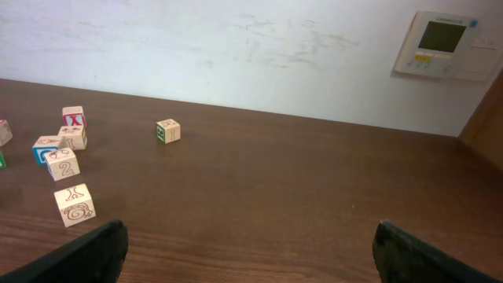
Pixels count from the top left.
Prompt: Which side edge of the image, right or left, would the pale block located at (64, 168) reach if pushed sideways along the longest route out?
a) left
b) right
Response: b

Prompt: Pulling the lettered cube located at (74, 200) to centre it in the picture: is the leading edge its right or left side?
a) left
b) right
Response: b

